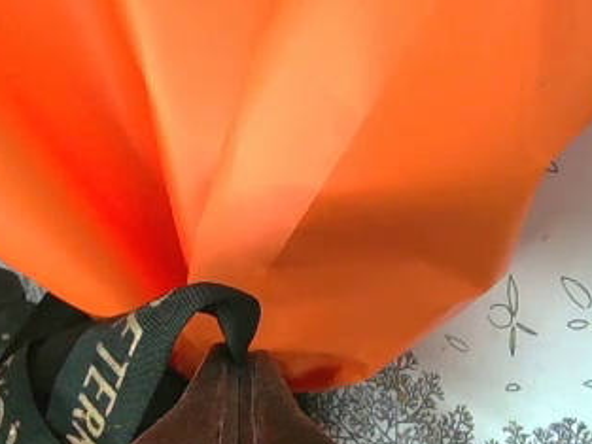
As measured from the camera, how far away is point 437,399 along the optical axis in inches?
8.41

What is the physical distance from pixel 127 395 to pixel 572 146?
12.6 centimetres

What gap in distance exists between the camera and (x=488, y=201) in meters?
0.153

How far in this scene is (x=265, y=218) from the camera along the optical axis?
159mm

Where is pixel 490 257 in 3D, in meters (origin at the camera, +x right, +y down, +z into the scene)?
(0.043, 0.008, 0.167)

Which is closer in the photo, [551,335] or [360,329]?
[360,329]

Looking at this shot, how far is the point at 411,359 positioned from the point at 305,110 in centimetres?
9.9

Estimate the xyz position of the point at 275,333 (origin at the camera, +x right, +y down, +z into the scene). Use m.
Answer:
(-0.005, 0.026, 0.170)

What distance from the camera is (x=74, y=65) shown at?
192 mm

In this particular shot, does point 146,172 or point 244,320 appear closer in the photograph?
point 244,320

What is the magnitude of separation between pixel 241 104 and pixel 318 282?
42 millimetres

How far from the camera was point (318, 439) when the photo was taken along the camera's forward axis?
3.71 inches

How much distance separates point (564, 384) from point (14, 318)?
20.2 centimetres

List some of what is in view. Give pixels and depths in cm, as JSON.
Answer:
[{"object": "paper", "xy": [267, 46], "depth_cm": 15.4}, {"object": "ribbon", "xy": [87, 388], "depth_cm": 15.7}]

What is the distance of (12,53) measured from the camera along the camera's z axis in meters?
0.187

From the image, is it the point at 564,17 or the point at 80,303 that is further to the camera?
the point at 80,303

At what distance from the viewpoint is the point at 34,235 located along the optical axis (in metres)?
0.184

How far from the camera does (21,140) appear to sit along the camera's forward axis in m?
0.183
